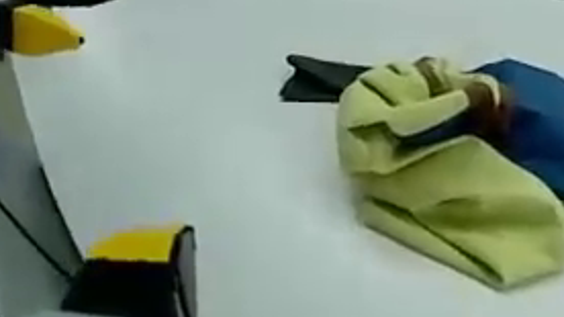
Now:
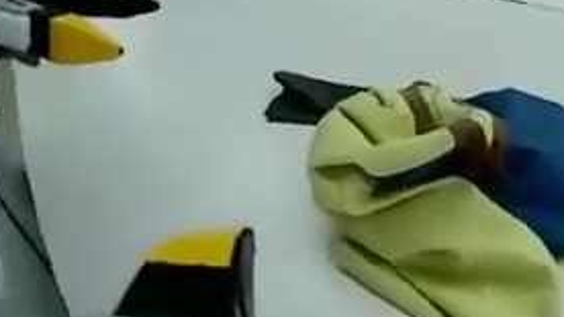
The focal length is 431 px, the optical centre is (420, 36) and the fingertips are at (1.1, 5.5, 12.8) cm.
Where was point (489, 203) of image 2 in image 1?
[499, 157]
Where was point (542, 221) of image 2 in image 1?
[547, 172]
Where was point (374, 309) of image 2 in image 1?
[401, 256]
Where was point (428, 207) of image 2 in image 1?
[444, 163]
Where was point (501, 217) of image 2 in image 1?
[511, 169]
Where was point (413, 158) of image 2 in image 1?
[433, 117]
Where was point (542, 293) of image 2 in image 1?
[551, 232]
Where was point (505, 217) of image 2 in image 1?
[514, 169]
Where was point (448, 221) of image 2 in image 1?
[464, 175]
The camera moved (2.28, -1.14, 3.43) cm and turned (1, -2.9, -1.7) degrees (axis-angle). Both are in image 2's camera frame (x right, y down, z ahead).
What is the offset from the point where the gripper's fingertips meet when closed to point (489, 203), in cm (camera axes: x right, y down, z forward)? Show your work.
In image 1: (499, 157)
Lens distortion: too large to triangulate
Depth ≈ 23.8 cm
Right of the camera ≈ 4.1 cm
Down from the camera ≈ 9.8 cm
Offset = (right, down, depth) - fingertips = (4.1, 9.8, 23.8) - (1.1, 5.5, 12.8) = (3.0, 4.3, 11.0) cm
Between the fingers? no
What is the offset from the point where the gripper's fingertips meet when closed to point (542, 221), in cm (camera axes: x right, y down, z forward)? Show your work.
In image 1: (547, 172)
Lens distortion: too large to triangulate
Depth ≈ 23.6 cm
Right of the camera ≈ 7.4 cm
Down from the camera ≈ 11.2 cm
Offset = (right, down, depth) - fingertips = (7.4, 11.2, 23.6) - (1.1, 5.5, 12.8) = (6.3, 5.7, 10.8) cm
Between the fingers? no
